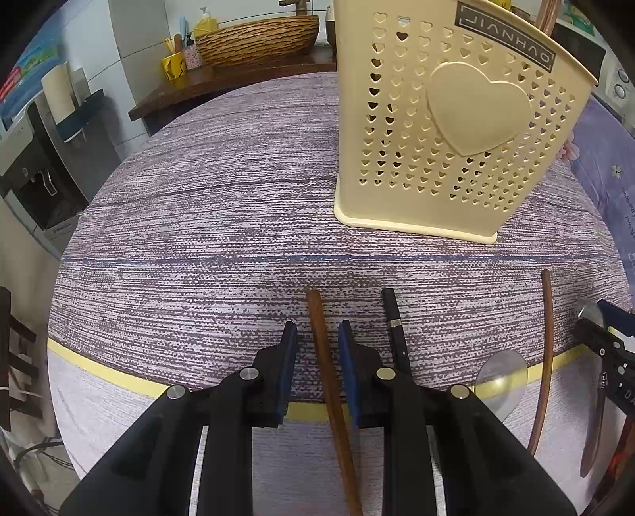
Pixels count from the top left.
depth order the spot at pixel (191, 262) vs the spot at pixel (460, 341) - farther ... The spot at pixel (191, 262).
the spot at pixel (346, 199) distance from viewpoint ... 15.1 cm.
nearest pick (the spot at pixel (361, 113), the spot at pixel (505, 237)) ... The spot at pixel (361, 113).
